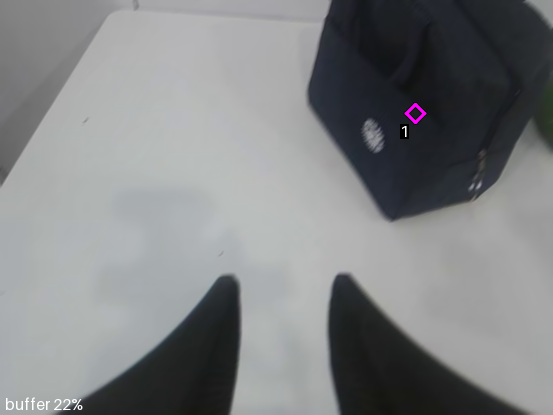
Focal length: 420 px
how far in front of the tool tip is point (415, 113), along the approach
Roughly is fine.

I'd say 21 cm.

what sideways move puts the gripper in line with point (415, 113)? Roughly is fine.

Just about 10 cm to the right.

